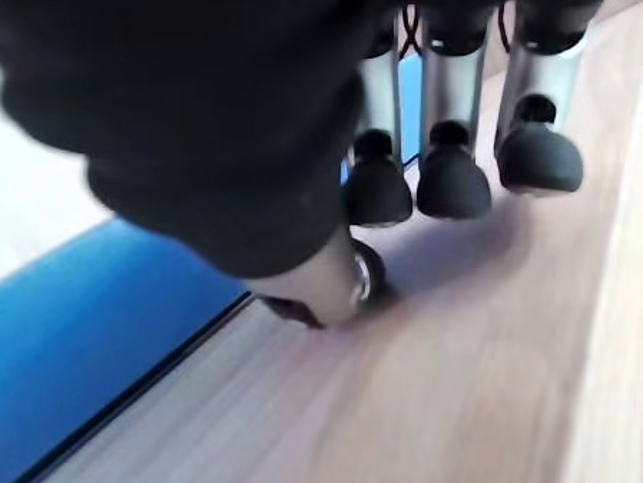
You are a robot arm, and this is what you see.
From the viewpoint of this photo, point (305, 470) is 7.6 centimetres away.
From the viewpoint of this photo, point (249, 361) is 12.3 centimetres away.
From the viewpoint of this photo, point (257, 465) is 8.4 centimetres away.
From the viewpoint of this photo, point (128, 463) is 10.8 centimetres away.
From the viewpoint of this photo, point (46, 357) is 13.6 centimetres away.
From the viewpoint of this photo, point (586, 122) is 15.2 centimetres away.
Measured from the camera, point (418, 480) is 6.3 centimetres away.
